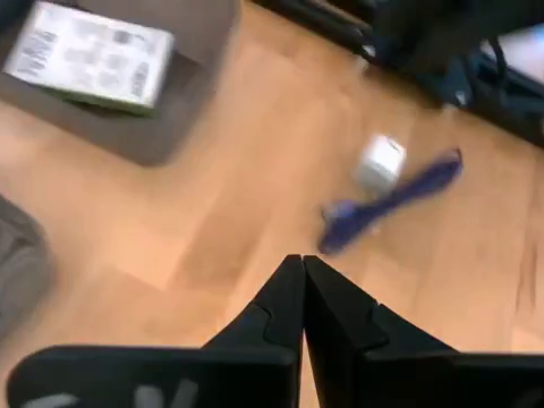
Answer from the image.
1. Find a white printed card. Give the pixel, then the depth in centimetres.
<91, 56>, 30 cm
2. Range to the white cube? (in centimetres) Round it.
32 cm.
3. How long would a straight line from the surface at <226, 152> to the surface at <311, 241> be? (in centimetres) Round it.
11 cm.
4. Along the viewing direction, how far away is the purple strip? (in centimetres) Round it.
33 cm.
5. Tell me the distance between the surface at <83, 153> and the grey bin at <135, 125>. (in centimetres) Round it.
5 cm.
